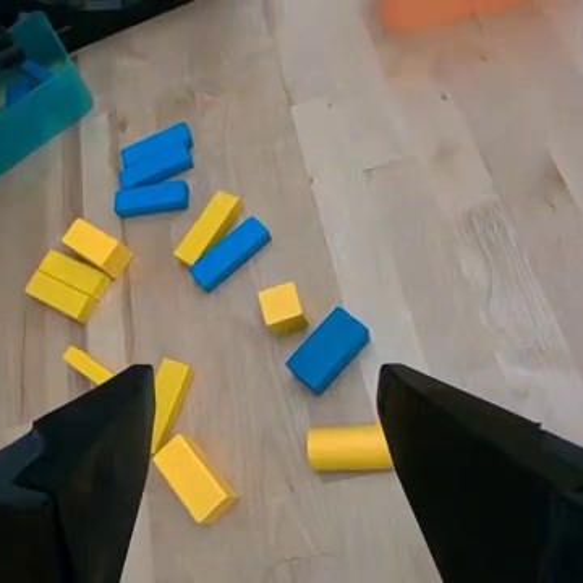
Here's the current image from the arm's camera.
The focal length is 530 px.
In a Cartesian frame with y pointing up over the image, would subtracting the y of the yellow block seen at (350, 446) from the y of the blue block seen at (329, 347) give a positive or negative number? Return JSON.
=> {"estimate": "positive"}
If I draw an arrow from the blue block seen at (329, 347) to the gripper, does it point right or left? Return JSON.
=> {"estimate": "left"}
